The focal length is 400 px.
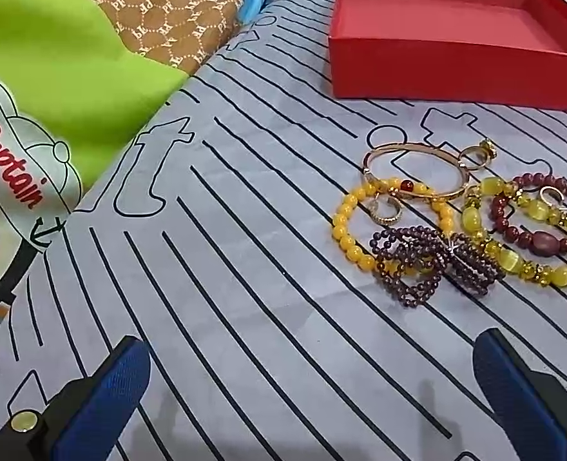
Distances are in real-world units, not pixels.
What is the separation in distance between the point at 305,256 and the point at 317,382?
6.4 centimetres

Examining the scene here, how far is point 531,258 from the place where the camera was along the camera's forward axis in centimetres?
17.3

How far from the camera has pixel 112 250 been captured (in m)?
0.212

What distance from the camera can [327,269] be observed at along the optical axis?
189mm

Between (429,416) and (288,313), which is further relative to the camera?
(288,313)

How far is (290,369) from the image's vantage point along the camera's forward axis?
0.525ft

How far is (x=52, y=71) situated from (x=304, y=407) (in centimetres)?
31.1

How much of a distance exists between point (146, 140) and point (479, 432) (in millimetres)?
270

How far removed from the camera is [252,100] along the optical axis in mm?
286

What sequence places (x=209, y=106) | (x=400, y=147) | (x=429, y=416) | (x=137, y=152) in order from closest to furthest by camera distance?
(x=429, y=416), (x=400, y=147), (x=137, y=152), (x=209, y=106)

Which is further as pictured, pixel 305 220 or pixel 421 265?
pixel 305 220

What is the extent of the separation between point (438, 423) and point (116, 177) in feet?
0.780

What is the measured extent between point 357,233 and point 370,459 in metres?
0.110

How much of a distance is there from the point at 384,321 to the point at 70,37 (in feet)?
1.088

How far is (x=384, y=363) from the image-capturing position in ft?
0.510

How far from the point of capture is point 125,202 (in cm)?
23.6

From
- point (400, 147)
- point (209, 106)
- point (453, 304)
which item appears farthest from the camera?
point (209, 106)

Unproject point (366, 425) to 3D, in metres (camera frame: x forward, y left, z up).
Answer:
(0.140, -0.032, -0.077)

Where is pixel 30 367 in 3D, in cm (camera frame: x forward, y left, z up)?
(16.9, 13.4, -7.2)

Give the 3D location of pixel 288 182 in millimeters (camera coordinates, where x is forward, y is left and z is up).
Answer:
(226, -3, 27)

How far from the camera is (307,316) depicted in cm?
17.5

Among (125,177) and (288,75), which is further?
(288,75)

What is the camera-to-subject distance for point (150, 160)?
0.838 ft
